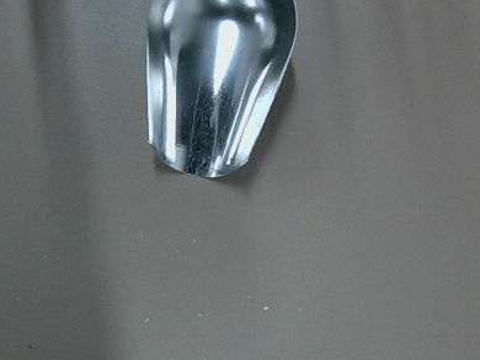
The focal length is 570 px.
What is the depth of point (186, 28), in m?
0.370
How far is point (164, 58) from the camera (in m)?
0.372
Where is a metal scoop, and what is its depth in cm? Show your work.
Pixel: (223, 6)
Opposite edges: (147, 42), (291, 51)
Apparent size = sqrt((291 - 147)^2 + (51 - 42)^2) = 144 px
True size ≈ 9.4 cm
Distance = focal length * true size / apparent size = 570 * 9.4 / 144 = 37.2 cm
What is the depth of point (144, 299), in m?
0.389
